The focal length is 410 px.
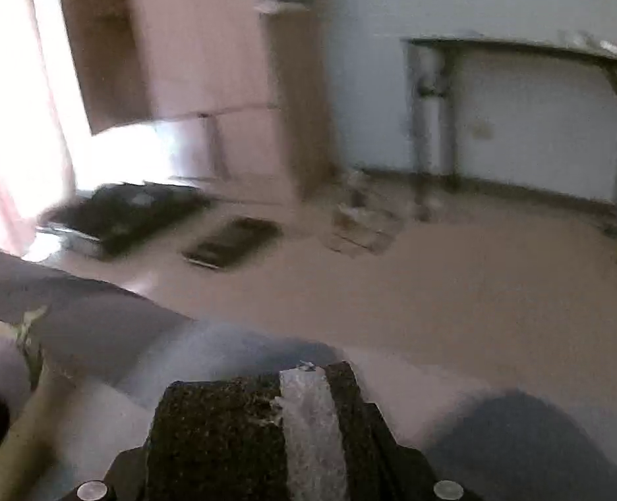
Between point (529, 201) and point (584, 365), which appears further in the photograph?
point (529, 201)

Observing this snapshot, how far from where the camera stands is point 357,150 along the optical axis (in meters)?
2.02

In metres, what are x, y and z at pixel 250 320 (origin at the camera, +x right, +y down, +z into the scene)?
(-0.162, 0.198, 1.135)

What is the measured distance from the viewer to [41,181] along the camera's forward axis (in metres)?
1.80

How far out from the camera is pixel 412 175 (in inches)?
76.04

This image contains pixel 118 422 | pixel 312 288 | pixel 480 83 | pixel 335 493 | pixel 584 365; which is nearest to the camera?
pixel 335 493

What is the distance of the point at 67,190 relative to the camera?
76.42 inches

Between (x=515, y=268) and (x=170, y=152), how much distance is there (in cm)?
170.2

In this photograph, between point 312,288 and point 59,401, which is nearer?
point 59,401

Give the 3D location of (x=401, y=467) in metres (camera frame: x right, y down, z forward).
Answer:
(0.023, 0.049, 0.084)

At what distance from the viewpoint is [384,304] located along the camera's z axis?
1149 millimetres

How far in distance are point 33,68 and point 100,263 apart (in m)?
1.14

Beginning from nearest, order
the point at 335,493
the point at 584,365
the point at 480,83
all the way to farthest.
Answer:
the point at 335,493, the point at 584,365, the point at 480,83

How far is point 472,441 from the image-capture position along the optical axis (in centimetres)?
20.6

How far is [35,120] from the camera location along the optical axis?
1.70 m

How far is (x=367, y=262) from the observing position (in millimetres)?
1364

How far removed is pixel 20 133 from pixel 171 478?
2.20m

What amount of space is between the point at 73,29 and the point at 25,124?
0.57 meters

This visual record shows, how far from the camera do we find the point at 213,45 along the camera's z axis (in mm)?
1622

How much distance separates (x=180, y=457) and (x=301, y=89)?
73.66 inches

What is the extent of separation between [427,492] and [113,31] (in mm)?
2440

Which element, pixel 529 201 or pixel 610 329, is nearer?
pixel 610 329

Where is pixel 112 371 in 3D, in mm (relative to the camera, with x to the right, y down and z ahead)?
(-166, 100, 308)
